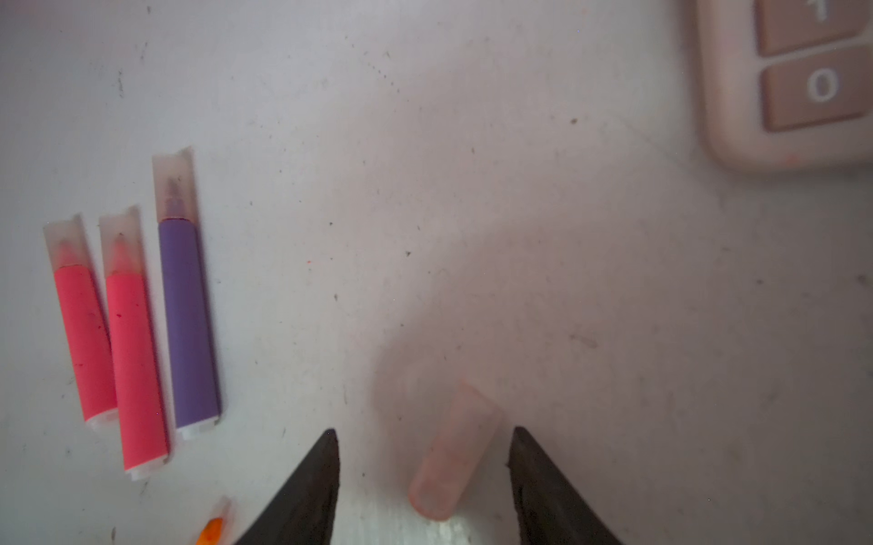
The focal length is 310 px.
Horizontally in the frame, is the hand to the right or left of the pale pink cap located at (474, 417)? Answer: Left
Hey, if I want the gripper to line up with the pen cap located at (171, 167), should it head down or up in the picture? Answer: Up
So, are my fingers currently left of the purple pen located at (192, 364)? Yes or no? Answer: No
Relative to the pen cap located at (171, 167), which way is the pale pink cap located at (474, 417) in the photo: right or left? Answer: Right
